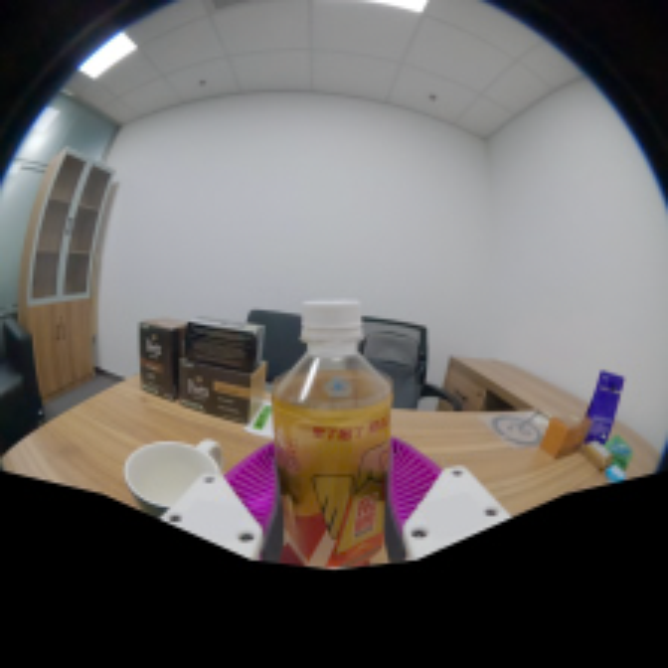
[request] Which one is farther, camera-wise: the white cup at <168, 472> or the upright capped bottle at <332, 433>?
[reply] The white cup.
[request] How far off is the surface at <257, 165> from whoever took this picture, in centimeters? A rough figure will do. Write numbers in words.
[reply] One hundred forty-six centimetres.
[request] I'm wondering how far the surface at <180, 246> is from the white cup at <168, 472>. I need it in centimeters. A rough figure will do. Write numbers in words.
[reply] One hundred seventy-six centimetres.
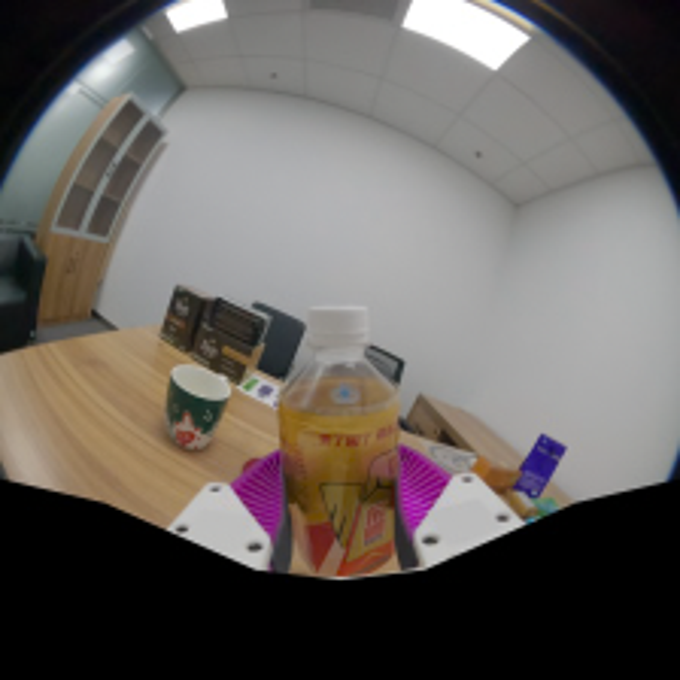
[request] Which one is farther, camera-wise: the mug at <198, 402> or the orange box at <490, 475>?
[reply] The orange box.
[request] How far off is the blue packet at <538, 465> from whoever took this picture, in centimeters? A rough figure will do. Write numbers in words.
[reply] Fifty-three centimetres.
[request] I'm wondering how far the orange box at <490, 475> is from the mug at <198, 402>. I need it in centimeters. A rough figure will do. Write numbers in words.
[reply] Sixty-four centimetres.
